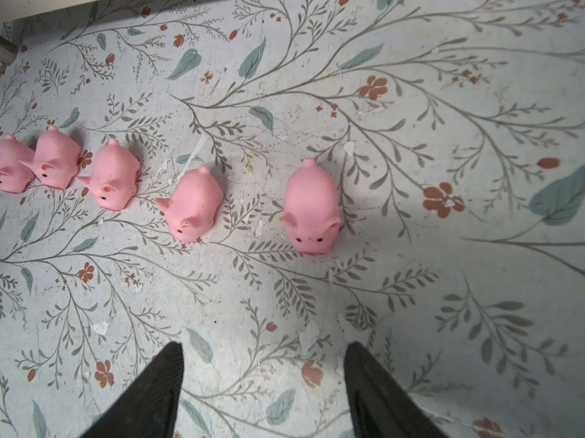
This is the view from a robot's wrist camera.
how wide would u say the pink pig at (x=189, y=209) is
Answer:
1.5 in, roughly.
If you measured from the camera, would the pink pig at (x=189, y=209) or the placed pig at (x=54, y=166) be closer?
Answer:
The pink pig is in front.
